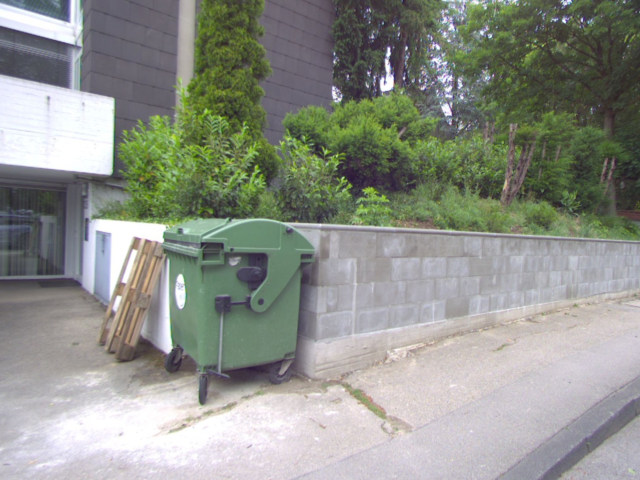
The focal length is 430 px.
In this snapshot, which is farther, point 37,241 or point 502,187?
point 502,187

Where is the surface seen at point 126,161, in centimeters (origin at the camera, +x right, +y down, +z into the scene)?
(-321, -126, 749)

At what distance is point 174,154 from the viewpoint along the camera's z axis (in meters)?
5.27

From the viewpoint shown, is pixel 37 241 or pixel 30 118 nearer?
pixel 30 118

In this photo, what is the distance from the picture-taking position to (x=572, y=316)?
21.3 feet

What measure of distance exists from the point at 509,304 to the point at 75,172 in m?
7.56

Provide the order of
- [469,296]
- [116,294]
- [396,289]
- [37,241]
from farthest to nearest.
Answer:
[37,241], [469,296], [116,294], [396,289]

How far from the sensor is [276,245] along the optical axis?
11.9 feet

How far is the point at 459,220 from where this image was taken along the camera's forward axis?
24.9 ft

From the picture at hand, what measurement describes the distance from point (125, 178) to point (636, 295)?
426 inches

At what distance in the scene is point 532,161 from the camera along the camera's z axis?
12669 millimetres

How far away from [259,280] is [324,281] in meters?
0.72

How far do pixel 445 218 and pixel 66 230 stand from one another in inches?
325

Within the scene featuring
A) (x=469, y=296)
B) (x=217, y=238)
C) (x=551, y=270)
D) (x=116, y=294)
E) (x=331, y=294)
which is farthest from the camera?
(x=551, y=270)

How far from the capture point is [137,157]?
289 inches

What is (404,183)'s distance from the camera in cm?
921

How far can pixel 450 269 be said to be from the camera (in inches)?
207

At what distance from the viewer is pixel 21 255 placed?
9839 millimetres

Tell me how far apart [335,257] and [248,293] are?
0.96 meters

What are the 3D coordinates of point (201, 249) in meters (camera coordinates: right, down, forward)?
(-0.89, 0.07, 3.37)

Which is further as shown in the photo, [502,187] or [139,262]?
[502,187]

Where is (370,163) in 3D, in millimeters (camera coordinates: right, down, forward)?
(828, -1187, 6966)

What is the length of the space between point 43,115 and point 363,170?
5.27m
